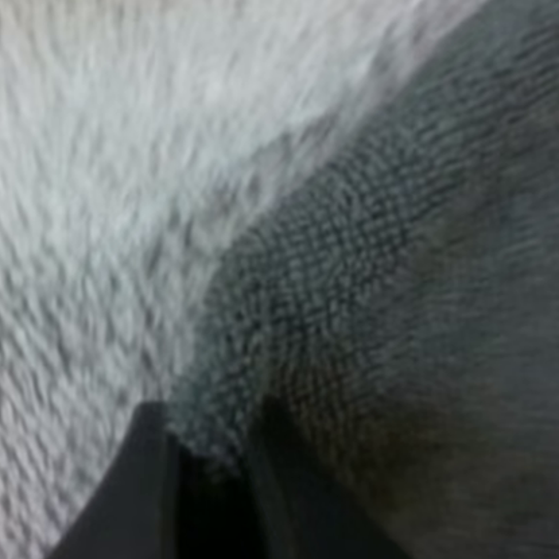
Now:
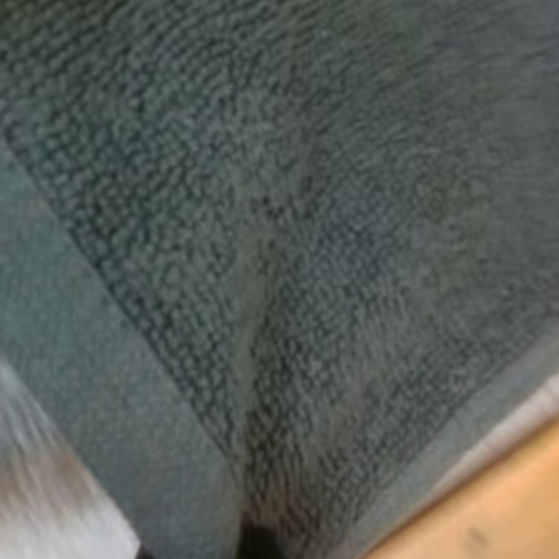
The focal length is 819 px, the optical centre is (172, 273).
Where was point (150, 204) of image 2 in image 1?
out of view
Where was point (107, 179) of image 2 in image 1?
out of view
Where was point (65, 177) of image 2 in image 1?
out of view
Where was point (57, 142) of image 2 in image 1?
out of view
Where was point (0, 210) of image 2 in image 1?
out of view
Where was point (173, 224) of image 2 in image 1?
out of view
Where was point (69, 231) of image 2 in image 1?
out of view
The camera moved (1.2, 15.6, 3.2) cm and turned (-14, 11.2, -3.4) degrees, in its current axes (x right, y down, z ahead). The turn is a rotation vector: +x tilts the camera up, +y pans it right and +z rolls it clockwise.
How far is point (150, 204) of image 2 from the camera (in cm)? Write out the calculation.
Match in image 1: out of view, so can't triangulate
Estimated depth ≈ 11.0 cm
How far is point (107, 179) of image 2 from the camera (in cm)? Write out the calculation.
Match in image 1: out of view, so can't triangulate
Estimated depth ≈ 10.9 cm
